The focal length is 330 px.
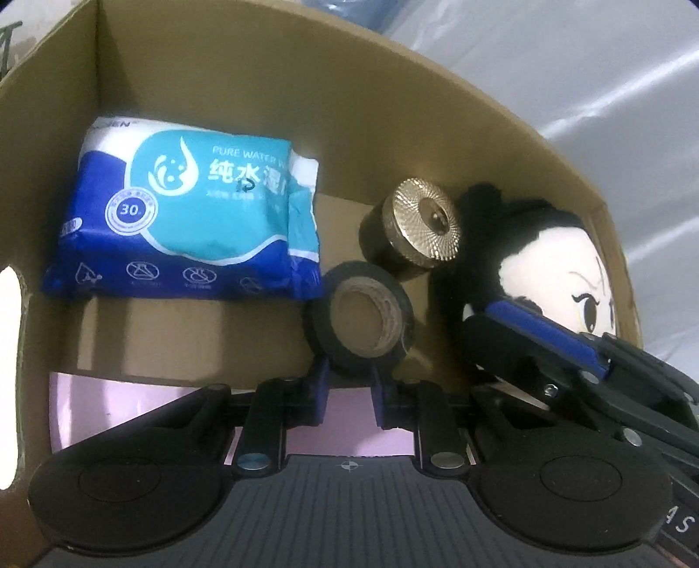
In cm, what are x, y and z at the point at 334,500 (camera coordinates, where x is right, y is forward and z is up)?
(-0.4, 5.1, -3.7)

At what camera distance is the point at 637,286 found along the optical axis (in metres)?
0.258

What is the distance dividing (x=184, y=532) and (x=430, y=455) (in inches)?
2.04

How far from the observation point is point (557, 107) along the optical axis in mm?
291

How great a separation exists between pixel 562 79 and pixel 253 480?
445 mm

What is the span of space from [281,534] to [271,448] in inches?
0.94

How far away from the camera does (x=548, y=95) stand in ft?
0.971

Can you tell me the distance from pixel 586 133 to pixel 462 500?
15.45 inches

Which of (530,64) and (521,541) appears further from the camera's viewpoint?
(530,64)

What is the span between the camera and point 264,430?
7.2cm

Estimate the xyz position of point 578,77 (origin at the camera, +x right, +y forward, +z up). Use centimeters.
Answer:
(25.6, 25.0, 24.7)

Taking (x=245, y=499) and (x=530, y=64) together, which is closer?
(x=245, y=499)

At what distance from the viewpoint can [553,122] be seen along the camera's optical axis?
0.303 metres

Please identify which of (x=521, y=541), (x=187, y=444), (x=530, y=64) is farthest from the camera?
(x=530, y=64)

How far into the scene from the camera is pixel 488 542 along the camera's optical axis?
39 millimetres

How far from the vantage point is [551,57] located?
268mm

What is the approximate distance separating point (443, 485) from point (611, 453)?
4.0 cm

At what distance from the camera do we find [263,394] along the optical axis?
89 millimetres

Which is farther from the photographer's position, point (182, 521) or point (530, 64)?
point (530, 64)

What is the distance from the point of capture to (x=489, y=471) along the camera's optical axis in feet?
0.182

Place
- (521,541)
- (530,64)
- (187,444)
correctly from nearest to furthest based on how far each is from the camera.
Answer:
1. (521,541)
2. (187,444)
3. (530,64)

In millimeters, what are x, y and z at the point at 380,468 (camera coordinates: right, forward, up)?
(5, 61, -36)
